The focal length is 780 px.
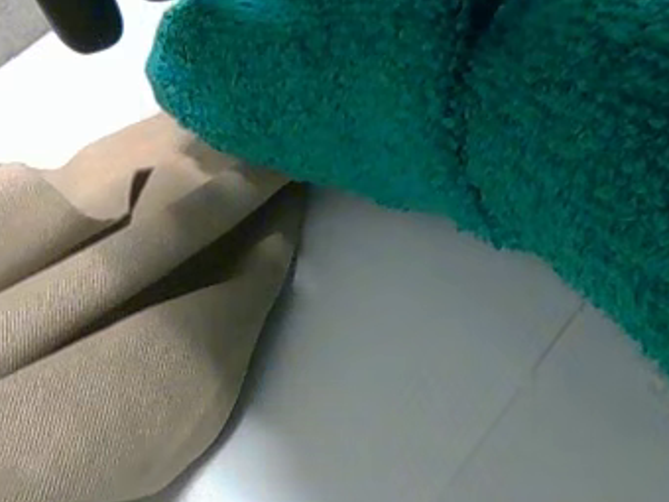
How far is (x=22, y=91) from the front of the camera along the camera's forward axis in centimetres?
53.6

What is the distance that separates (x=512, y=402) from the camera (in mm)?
243

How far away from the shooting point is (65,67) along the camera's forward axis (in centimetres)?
53.5

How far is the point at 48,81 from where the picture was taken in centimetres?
53.1
